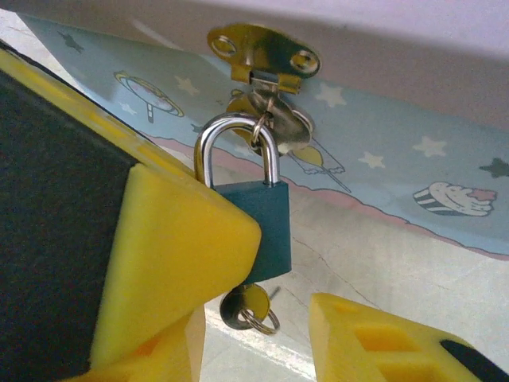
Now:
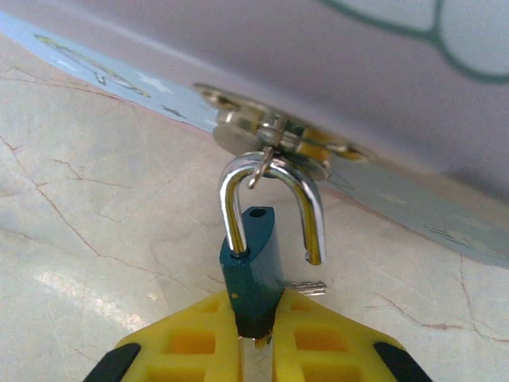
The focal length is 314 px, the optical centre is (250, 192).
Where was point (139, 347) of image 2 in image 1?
on the gripper
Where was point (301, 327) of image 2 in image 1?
on the gripper
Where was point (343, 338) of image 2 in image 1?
on the gripper
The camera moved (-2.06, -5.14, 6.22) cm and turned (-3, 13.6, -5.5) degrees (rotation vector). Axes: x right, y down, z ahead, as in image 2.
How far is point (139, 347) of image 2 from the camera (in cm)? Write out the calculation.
In image 1: it moves with the camera, so can't triangulate
Depth ≈ 6.3 cm
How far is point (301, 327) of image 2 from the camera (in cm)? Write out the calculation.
In image 1: it moves with the camera, so can't triangulate
Depth ≈ 7.0 cm
